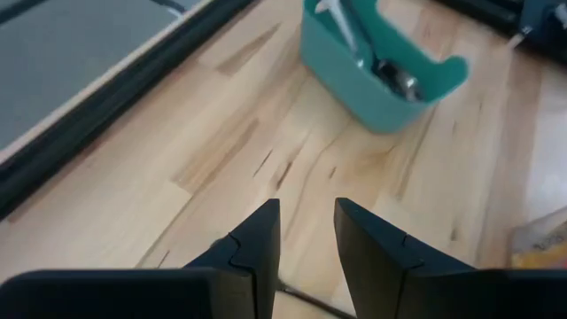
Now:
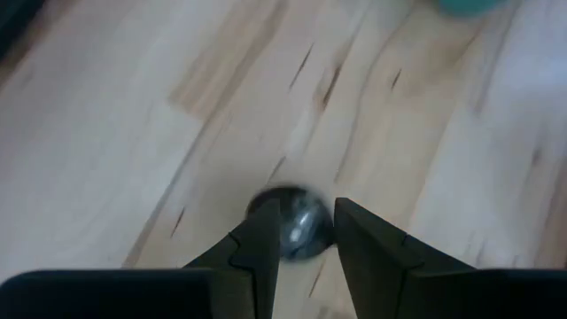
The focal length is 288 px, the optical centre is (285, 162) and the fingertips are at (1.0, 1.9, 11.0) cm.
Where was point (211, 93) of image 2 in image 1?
[199, 177]
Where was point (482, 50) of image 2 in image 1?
[400, 157]
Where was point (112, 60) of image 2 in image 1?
[140, 156]
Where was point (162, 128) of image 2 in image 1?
[163, 198]
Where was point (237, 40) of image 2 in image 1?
[221, 146]
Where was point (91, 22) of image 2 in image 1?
[134, 134]
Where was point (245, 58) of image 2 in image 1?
[225, 156]
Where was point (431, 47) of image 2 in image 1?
[360, 152]
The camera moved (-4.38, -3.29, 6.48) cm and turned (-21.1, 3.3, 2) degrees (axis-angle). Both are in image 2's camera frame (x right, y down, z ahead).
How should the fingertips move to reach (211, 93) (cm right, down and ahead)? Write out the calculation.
Match in image 1: (199, 177)
Lens distortion: small
Without the rotation = (199, 177) rotated by (21.1, -3.3, -2) degrees = (174, 71)
Shift in x = 174 − 211 = -37 px
Pixels from centre = 174 − 285 = -111 px
Depth = (focal length × move right − pixels from centre × move ahead) ÷ shift = (288 × (-4.38) − (-111) × 6.48) ÷ (-37) = (-1261.44 − (-719.28)) ÷ (-37) = -542.16 ÷ (-37) = 14.7 cm
Right of the camera = (x − centre x) × depth ÷ focal length = (211 − 285) × 14.7 ÷ 288 = -3.8 cm
Down from the camera = (y − centre y) × depth ÷ focal length = (93 − 162) × 14.7 ÷ 288 = -3.5 cm
Offset = (right, down, depth) − fingertips = (-3.8, -3.5, 14.7) − (1.0, 1.9, 11.0) = (-4.8, -5.4, 3.7) cm
Between the fingers? no
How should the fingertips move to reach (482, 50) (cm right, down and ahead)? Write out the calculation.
Match in image 1: (400, 157)
Lens distortion: small
Without the rotation = (400, 157) rotated by (21.1, -3.3, -2) degrees = (387, 42)
Shift in x = 387 − 482 = -95 px
Pixels from centre = 387 − 285 = 102 px
Depth = (focal length × move right − pixels from centre × move ahead) ÷ shift = (288 × (-4.38) − 102 × 6.48) ÷ (-95) = (-1261.44 − 660.96) ÷ (-95) = -1922.4 ÷ (-95) = 20.2 cm
Right of the camera ≈ 14.0 cm
Down from the camera ≈ -7.9 cm
Offset = (right, down, depth) − fingertips = (14.0, -7.9, 20.2) − (1.0, 1.9, 11.0) = (13.0, -9.8, 9.2) cm
Between the fingers? no
